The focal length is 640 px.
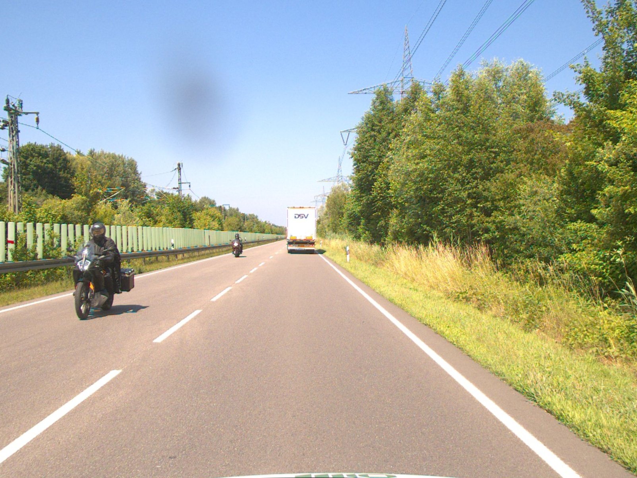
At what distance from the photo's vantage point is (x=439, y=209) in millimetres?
30008

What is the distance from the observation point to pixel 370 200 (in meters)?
45.1

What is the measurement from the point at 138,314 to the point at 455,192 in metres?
16.0

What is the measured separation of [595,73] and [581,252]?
4.10 m

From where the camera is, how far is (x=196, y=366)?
7656 millimetres

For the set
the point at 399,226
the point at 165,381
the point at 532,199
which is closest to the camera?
the point at 165,381

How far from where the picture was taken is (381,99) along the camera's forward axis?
45492 millimetres

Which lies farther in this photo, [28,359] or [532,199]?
[532,199]

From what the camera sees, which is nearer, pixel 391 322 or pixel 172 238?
pixel 391 322

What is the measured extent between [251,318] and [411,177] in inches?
814

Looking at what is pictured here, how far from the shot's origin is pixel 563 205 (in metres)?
17.9

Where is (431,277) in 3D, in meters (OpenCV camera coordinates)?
(3.39, 1.10, 19.32)

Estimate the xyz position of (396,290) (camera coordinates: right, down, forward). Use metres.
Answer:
(2.13, 1.33, 17.60)

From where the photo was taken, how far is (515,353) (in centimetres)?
800

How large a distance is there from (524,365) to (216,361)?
11.9ft

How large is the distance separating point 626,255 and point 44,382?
10.2m

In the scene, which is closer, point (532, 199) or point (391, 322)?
point (391, 322)

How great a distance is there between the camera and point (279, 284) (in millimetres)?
20845

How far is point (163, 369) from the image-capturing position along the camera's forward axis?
24.3ft

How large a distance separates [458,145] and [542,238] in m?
10.4

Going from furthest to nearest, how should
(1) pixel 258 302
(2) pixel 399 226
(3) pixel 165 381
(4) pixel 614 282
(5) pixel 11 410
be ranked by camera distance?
(2) pixel 399 226 > (1) pixel 258 302 > (4) pixel 614 282 > (3) pixel 165 381 > (5) pixel 11 410

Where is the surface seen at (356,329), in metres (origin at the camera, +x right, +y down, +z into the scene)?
(0.64, 1.44, 10.76)

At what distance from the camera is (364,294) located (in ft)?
57.1
